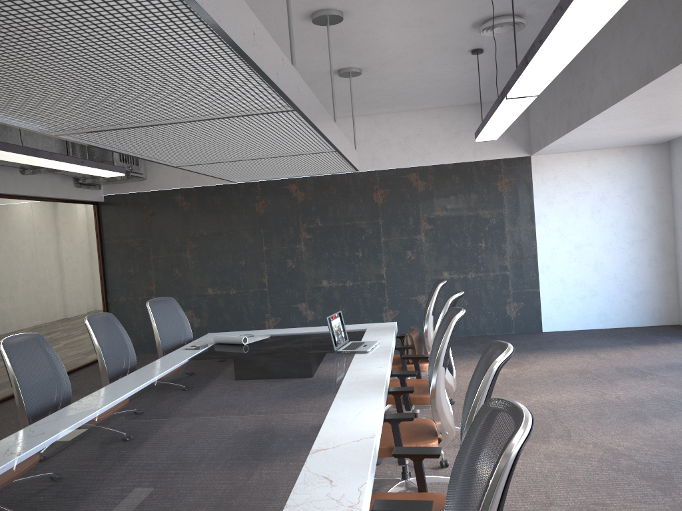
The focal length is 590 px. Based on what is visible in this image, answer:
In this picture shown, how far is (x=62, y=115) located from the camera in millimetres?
2810

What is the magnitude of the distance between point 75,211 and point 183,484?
7.38 m

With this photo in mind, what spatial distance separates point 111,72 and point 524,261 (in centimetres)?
726

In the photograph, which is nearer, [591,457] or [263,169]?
[591,457]

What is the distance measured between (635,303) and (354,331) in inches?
197

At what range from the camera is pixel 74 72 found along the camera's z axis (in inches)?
85.0

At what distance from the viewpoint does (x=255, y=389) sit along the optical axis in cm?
358

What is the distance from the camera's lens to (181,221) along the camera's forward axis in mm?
9112

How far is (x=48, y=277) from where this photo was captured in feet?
26.0

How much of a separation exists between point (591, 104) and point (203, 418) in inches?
179

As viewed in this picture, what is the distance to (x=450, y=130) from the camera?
337 inches

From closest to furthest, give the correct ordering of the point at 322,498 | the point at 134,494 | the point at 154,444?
the point at 322,498 < the point at 134,494 < the point at 154,444

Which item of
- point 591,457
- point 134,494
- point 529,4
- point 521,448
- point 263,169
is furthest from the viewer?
point 263,169

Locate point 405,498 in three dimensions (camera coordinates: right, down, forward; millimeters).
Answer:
(283, 1070, 2603)

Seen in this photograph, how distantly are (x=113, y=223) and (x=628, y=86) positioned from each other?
7.48 metres

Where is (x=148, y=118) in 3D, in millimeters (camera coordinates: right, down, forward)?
(-980, -702, 3014)

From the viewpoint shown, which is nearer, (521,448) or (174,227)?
(521,448)

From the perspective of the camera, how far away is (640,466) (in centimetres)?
381

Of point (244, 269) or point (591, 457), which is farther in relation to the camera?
point (244, 269)

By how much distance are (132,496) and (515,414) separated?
57.7 inches

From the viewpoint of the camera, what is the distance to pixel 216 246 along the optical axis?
9.06 m

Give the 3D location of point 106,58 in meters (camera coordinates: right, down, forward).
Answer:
(-0.81, -0.68, 2.03)

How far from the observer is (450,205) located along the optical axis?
8.60 meters
